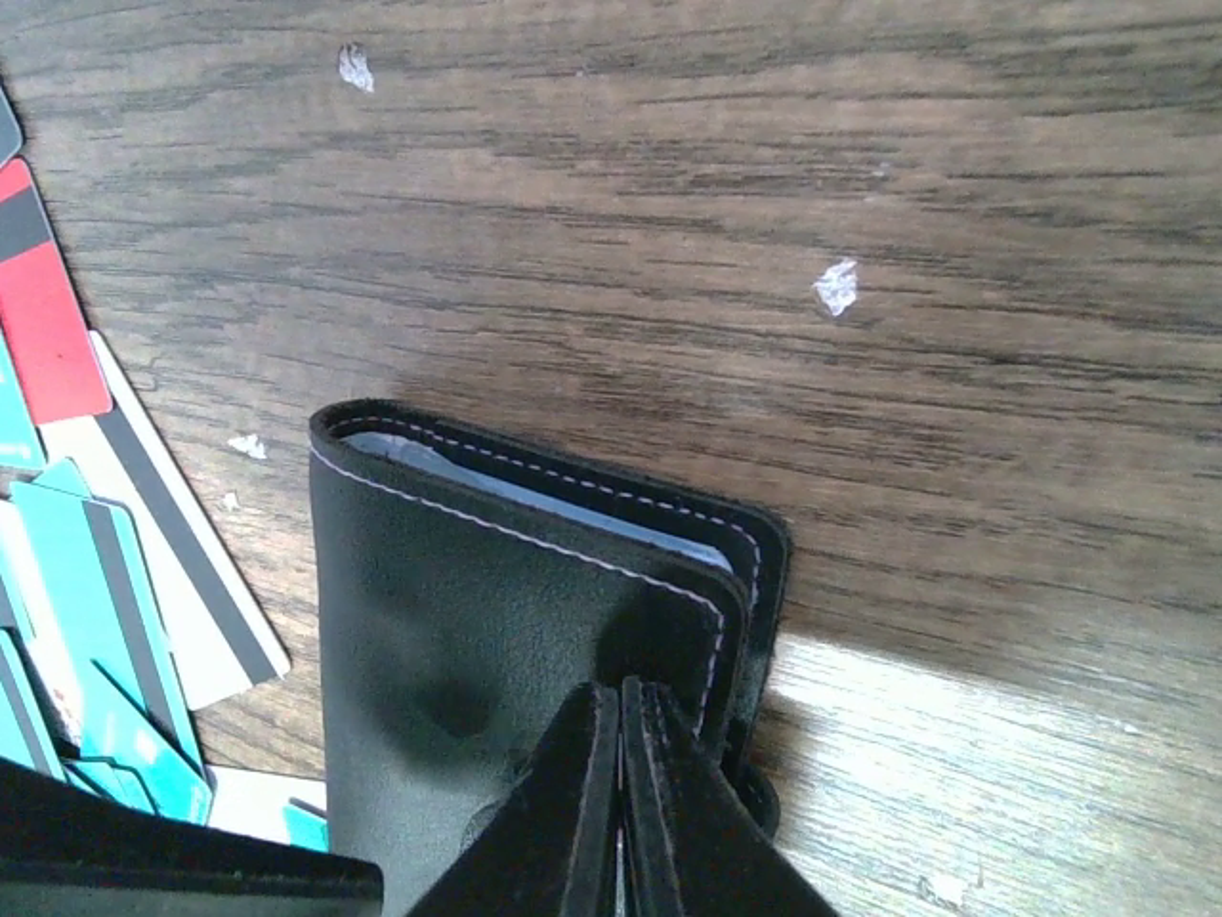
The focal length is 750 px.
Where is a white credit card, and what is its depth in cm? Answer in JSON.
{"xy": [226, 650], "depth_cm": 17.4}
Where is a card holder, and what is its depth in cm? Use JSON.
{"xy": [499, 572], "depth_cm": 9.6}
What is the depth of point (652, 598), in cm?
8.8
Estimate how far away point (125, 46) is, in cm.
12.8
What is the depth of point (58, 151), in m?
0.146
